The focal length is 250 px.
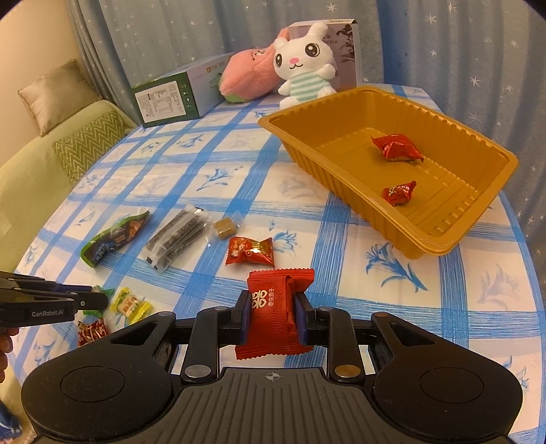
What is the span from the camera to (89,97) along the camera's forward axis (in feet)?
3.529

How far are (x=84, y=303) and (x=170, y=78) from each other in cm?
52.9

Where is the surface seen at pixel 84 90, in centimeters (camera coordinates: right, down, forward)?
(-112.0, -87.5, 103.8)

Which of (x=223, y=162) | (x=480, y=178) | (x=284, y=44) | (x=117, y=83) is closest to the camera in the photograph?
(x=480, y=178)

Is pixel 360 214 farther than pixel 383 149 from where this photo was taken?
No

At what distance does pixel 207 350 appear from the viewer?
67 mm

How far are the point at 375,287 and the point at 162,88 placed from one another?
2.031 ft

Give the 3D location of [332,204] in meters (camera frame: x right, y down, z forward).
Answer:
(0.069, -0.036, 0.282)

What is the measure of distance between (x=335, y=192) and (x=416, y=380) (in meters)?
0.249

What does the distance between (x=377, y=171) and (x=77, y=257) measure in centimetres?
44.7

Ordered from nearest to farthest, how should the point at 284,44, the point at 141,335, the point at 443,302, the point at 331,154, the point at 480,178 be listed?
1. the point at 141,335
2. the point at 443,302
3. the point at 480,178
4. the point at 331,154
5. the point at 284,44

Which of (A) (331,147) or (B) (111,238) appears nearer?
(B) (111,238)

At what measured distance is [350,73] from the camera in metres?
0.435

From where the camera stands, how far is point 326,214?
0.896 feet

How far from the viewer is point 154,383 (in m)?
0.049

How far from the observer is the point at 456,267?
0.197 metres

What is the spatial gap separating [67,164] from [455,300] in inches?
58.75

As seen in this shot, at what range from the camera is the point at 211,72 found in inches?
21.81

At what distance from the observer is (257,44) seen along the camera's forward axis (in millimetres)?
673

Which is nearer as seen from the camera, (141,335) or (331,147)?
(141,335)

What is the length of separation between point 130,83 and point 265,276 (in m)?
1.522

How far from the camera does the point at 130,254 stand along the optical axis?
28.8 cm

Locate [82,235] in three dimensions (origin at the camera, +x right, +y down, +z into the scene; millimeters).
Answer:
(-315, -2, 342)
